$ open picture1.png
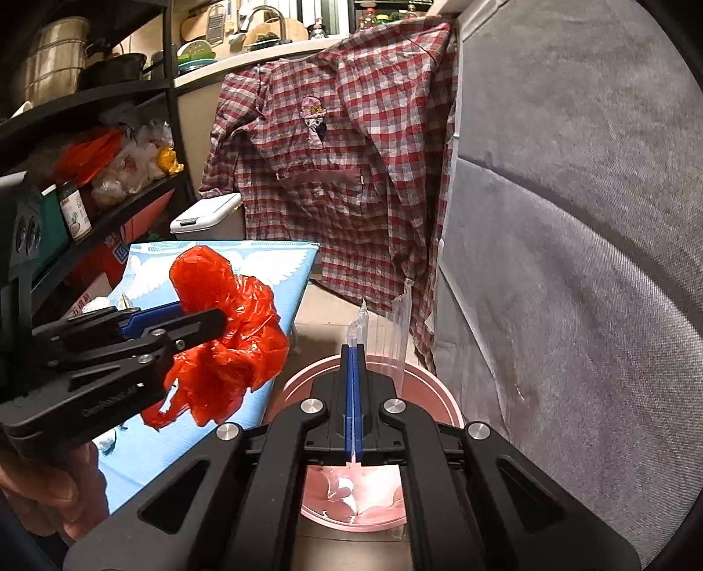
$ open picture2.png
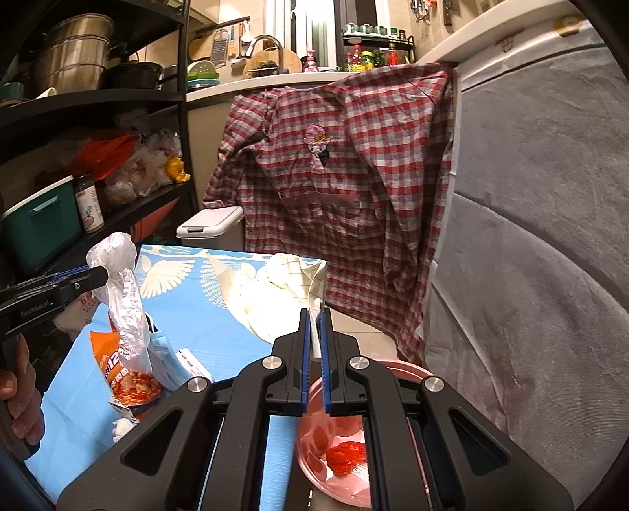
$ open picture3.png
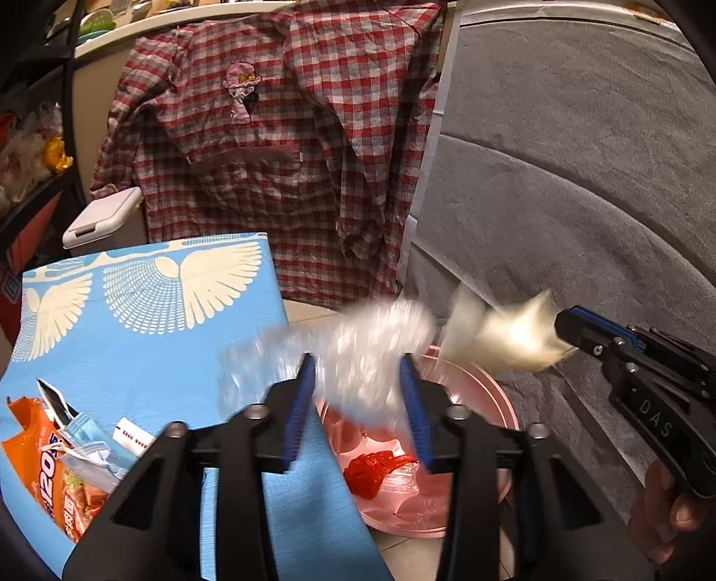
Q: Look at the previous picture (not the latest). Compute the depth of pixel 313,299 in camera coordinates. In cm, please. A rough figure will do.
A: 14 cm
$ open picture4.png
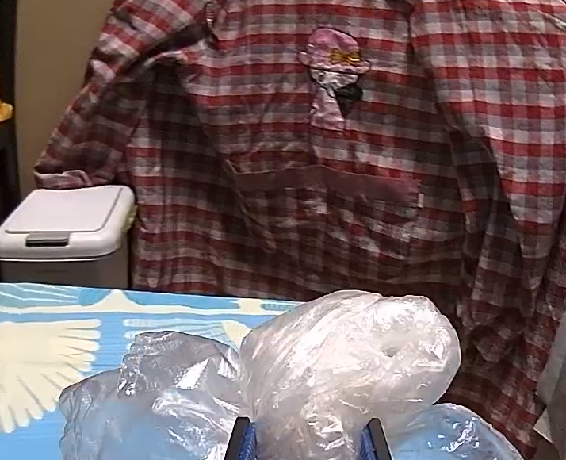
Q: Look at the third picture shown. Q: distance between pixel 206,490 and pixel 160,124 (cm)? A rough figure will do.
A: 73 cm
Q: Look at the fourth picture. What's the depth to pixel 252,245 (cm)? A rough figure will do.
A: 86 cm
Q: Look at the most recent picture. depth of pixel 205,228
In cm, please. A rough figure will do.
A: 86 cm
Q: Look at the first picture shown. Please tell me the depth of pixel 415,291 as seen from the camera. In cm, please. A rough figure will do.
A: 68 cm
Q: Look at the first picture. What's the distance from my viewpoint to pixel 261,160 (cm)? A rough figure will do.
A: 78 cm
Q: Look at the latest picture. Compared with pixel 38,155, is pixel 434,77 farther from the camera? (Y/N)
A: N
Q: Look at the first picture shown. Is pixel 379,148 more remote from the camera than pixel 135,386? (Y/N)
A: Y
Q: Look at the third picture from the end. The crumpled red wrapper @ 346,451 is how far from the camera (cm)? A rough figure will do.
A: 38 cm
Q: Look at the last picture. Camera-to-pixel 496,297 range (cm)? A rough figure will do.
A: 61 cm
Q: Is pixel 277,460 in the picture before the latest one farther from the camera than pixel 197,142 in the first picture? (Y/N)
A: N
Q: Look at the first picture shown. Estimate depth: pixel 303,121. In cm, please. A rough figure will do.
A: 64 cm
